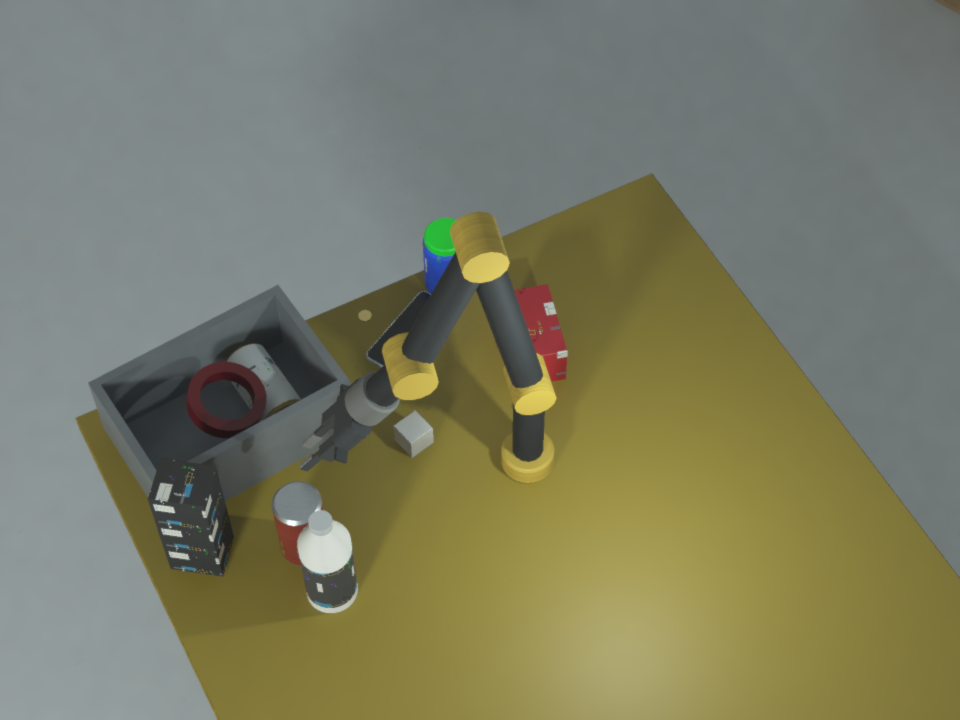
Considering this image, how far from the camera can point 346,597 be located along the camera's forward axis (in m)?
2.349

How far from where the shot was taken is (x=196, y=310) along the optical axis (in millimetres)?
3576

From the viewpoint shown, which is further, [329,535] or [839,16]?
[839,16]

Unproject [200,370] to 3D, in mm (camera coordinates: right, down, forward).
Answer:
(-386, 14, 2455)

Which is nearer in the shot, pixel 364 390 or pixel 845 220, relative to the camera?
pixel 364 390

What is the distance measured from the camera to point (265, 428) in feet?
7.846

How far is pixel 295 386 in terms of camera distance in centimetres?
256.9

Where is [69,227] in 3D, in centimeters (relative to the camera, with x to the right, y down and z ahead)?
(-85.4, -27.6, 369.8)

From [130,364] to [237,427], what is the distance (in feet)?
0.577

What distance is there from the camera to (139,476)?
2439mm

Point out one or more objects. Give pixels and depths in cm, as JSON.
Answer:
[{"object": "box", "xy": [191, 517], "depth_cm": 227.1}]

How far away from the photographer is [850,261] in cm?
363.1

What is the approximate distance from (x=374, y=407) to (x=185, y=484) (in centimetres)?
27.5

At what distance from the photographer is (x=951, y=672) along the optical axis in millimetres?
2314

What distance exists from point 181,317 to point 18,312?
12.99 inches

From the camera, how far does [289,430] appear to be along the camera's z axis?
95.68 inches

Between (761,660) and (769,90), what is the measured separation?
187.2 centimetres

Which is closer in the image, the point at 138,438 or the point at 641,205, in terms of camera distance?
the point at 138,438
